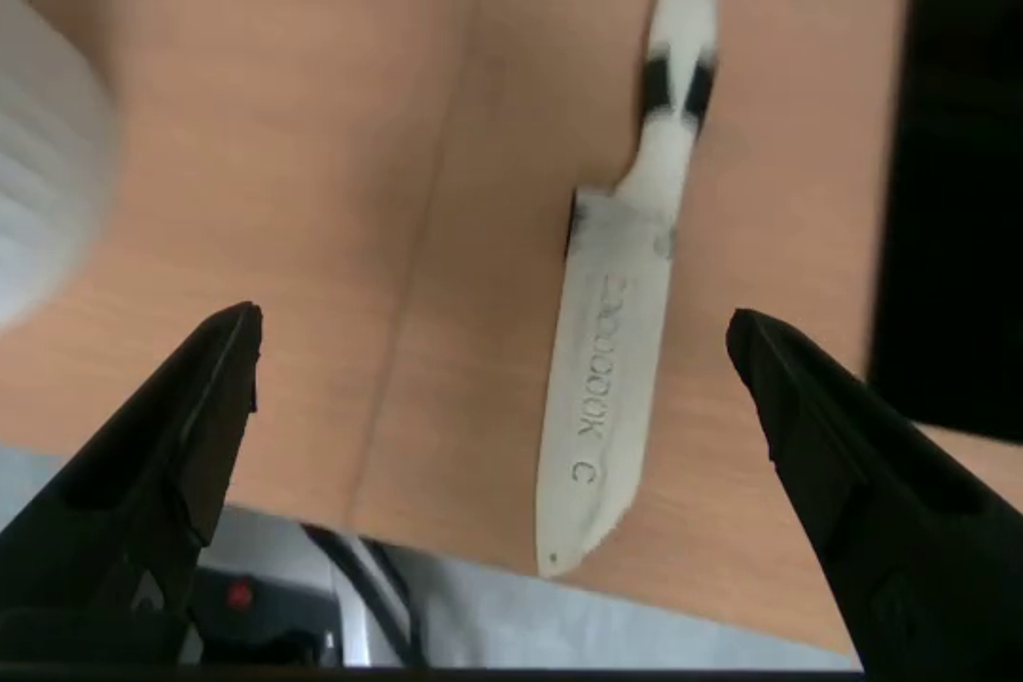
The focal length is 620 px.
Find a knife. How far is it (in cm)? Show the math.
Position in the image: (620, 360)
Endpoints: (566, 276), (666, 294)
Span in pixels = √((666 - 566)² + (294 - 276)²) = 102 px
Real span ≈ 4.5 cm
Depth = focal length × real span / span in pixels = 620 × 4.5 / 102 = 27.4 cm
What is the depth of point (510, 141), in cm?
30.2
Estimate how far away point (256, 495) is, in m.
0.276
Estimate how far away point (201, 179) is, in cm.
30.0
